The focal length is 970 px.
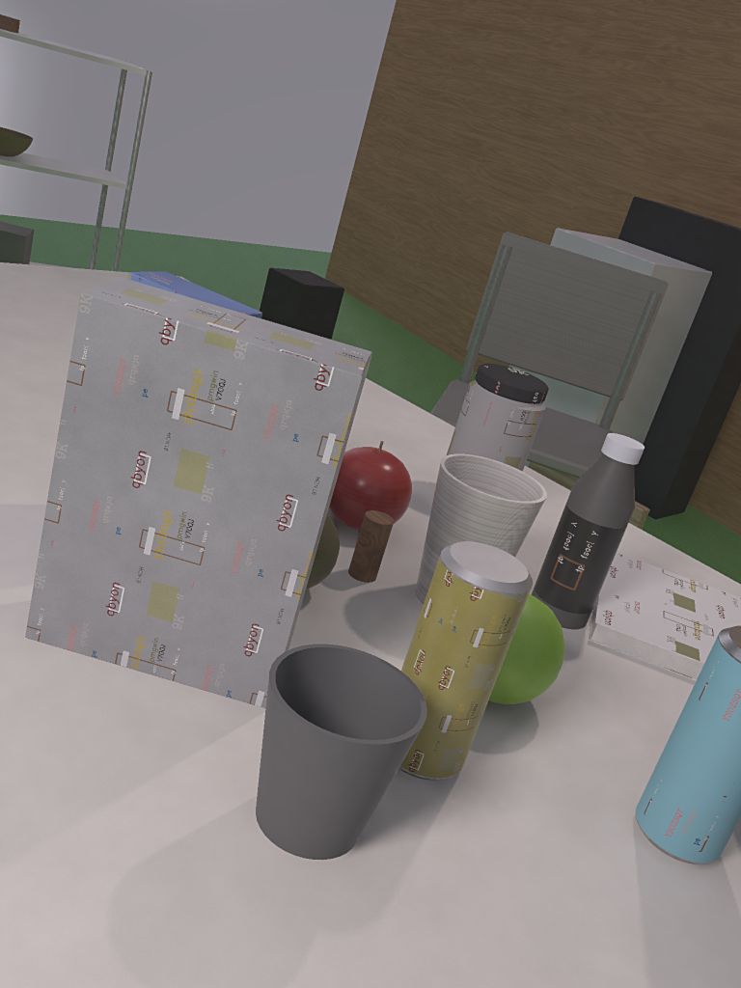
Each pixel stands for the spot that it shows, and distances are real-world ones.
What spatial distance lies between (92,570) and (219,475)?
10.0cm

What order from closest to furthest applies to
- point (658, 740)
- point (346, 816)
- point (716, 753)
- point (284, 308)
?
point (346, 816) < point (716, 753) < point (658, 740) < point (284, 308)

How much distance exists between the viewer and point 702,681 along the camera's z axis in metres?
0.540

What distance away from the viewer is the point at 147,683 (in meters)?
0.576

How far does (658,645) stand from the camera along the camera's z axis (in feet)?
2.525

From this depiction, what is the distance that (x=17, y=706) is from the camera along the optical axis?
526 mm

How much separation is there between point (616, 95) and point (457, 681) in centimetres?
397.8

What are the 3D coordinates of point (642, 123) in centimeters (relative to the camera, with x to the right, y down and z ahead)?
(108.0, -147.2, 387.4)

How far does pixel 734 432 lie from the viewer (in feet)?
11.560

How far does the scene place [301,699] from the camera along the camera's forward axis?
51.2cm

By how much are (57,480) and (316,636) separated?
218 millimetres

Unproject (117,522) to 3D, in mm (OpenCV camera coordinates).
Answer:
(-143, 16, 549)

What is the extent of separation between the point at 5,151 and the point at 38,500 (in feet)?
5.193

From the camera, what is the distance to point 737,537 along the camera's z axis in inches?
136.73

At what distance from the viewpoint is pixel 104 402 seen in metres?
0.524

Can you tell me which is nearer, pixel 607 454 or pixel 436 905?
pixel 436 905

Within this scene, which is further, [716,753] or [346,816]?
[716,753]
